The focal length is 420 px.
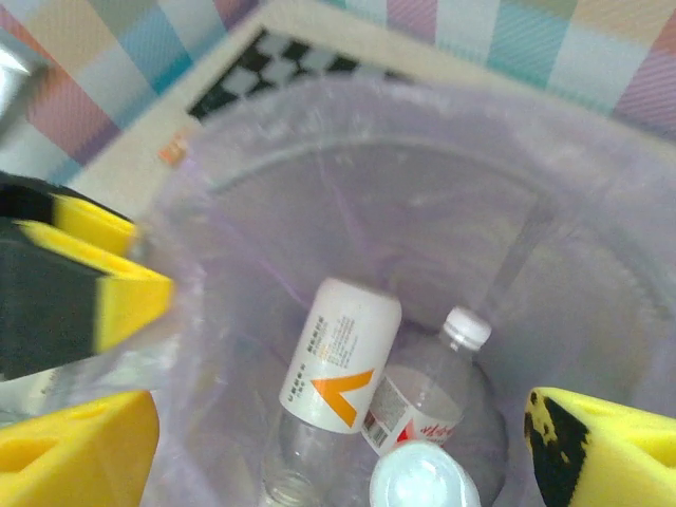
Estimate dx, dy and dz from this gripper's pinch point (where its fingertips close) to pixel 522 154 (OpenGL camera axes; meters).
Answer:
(0.072, 0.074, -0.068)

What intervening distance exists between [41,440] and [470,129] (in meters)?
0.165

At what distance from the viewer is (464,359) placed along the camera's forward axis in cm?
30.9

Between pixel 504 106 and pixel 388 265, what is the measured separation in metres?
0.152

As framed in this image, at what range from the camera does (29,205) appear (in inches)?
7.68

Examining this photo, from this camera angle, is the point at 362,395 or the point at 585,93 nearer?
the point at 362,395

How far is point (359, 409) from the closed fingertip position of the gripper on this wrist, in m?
0.211

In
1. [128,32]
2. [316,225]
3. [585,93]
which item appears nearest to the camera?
[316,225]

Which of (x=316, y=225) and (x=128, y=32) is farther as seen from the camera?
(x=128, y=32)

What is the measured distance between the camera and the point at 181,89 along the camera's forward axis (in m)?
0.653

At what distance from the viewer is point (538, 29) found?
1.635ft

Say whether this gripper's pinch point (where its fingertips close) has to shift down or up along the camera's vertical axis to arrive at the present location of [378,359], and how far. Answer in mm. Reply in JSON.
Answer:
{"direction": "down", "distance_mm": 38}

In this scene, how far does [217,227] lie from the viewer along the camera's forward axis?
218 millimetres

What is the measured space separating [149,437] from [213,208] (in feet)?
0.454

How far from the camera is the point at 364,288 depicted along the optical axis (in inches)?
11.49

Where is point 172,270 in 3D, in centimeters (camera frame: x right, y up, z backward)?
(-7.6, -0.8, -19.7)

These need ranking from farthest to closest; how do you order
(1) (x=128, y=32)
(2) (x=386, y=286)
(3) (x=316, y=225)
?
(1) (x=128, y=32)
(2) (x=386, y=286)
(3) (x=316, y=225)

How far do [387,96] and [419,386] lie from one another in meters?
0.215

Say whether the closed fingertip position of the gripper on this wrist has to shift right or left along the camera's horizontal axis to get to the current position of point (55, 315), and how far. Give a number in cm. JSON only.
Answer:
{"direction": "left", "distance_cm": 10.8}

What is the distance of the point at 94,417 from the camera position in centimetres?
7.6

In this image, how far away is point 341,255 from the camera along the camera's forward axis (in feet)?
0.917

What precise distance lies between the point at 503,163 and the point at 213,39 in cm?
72.4

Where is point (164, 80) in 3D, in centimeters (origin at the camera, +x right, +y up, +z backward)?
(-29.0, 29.9, -70.8)

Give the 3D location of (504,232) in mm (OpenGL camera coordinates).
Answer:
(88, 11, -212)

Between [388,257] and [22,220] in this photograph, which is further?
[388,257]

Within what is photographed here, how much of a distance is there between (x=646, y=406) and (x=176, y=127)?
637 millimetres

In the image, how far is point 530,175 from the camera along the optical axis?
16.8 centimetres
